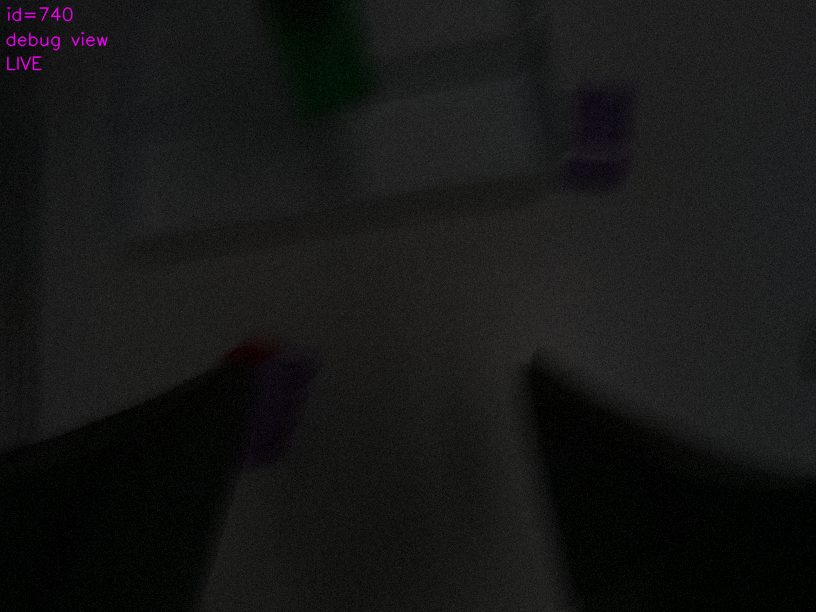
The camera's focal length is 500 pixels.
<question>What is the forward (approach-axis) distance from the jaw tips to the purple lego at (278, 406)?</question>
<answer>4.7cm</answer>
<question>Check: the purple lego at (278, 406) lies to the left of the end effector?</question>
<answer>Yes</answer>
